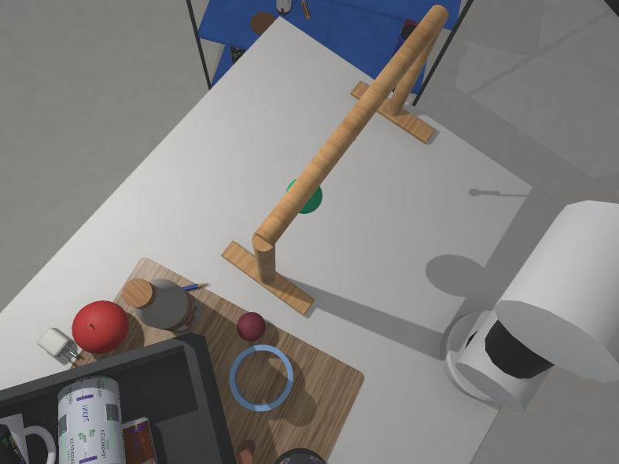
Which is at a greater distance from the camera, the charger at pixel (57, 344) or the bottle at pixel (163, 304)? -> charger
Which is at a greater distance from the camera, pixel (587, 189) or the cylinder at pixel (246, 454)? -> pixel (587, 189)
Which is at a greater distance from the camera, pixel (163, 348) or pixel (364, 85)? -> pixel (364, 85)
